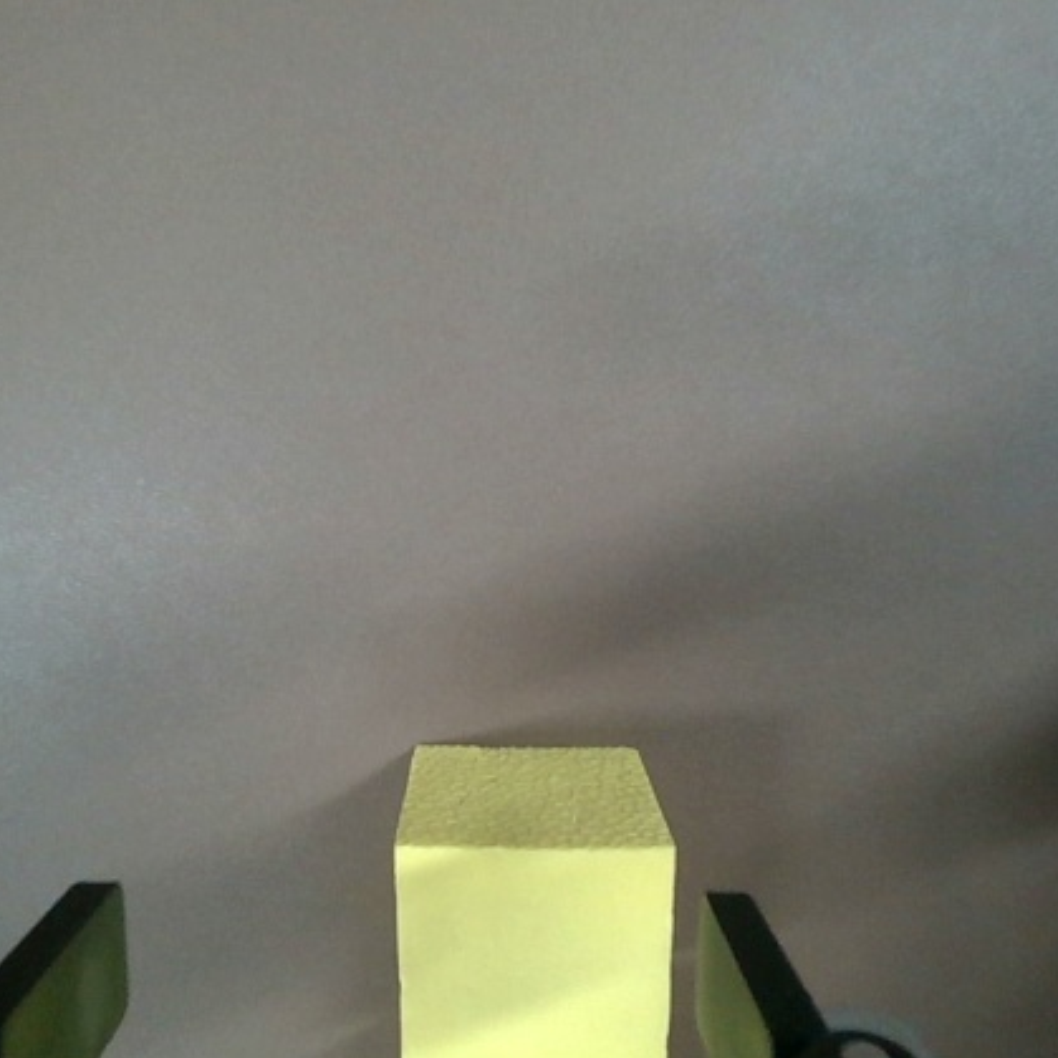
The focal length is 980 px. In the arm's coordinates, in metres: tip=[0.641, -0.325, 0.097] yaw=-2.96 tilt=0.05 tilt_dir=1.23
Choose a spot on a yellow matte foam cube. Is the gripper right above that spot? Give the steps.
Yellow matte foam cube: pixel (531, 852)
Spot straight below the gripper: (433, 830)
Offset right in the picture: about 0.021 m
Offset up in the picture: about -0.003 m
Picture right, in the arm's axes = (cos(yaw), sin(yaw)) = (cos(-2.96), sin(-2.96)) = (-0.984, -0.181)
Picture up, in the arm's axes = (-sin(yaw), cos(yaw)) = (0.181, -0.984)
Move = offset right * picture right + offset up * picture up = 0.021 * (-0.984, -0.181) + (-0.003) * (0.181, -0.984) = (-0.021, -0.001) m
Target = tip + move = (0.641, -0.325) + (-0.021, -0.001) = (0.620, -0.326) m
Distance to move = sqrt((-0.021)^2 + (-0.001)^2) = 0.021 m
Lined up (within 0.02 m)? 0.021 >= 0.02, so no
